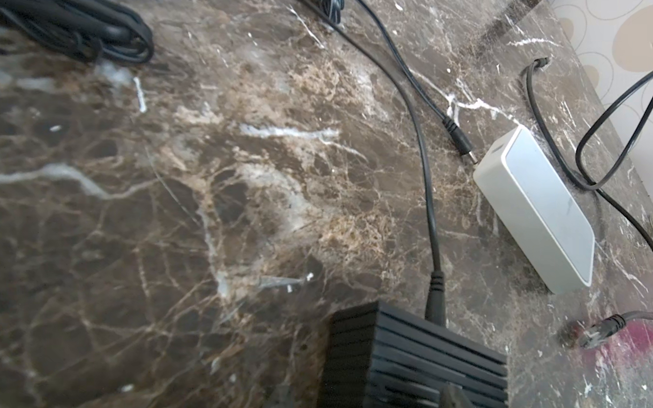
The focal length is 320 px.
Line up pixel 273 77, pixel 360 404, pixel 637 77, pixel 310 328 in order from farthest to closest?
pixel 637 77, pixel 273 77, pixel 310 328, pixel 360 404

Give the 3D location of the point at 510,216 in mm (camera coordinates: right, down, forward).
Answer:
(122, 8, 200)

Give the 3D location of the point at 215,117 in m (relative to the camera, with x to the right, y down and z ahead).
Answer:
(-0.040, -0.029, 0.127)

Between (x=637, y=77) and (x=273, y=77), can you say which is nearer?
(x=273, y=77)

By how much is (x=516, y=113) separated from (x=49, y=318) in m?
0.339

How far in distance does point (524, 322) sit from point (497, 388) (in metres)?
0.088

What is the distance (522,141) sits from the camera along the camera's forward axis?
21.5 cm

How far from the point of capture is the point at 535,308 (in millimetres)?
189

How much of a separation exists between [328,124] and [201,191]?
0.222 ft

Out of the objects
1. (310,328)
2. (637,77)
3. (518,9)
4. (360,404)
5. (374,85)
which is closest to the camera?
(360,404)

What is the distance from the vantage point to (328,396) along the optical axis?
0.327 feet

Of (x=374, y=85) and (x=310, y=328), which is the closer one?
(x=310, y=328)

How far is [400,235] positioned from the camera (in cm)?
15.2

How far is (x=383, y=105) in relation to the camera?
0.607 feet

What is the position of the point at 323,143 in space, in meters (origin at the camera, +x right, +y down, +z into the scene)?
(-0.001, -0.026, 0.150)

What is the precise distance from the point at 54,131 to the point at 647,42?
2.700 ft

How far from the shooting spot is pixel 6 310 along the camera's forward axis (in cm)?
8.1

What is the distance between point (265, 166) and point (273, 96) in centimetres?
3.4

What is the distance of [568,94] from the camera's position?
1.386 feet

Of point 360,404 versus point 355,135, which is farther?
point 355,135

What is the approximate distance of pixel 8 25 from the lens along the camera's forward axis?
105mm

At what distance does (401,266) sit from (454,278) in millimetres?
37

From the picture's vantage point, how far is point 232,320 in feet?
0.335
